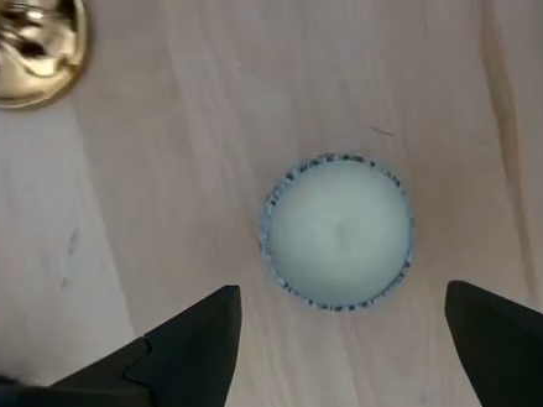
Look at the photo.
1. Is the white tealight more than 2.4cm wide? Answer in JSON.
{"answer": true}
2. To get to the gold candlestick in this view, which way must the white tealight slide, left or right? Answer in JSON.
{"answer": "left"}
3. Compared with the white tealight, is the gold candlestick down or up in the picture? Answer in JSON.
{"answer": "up"}
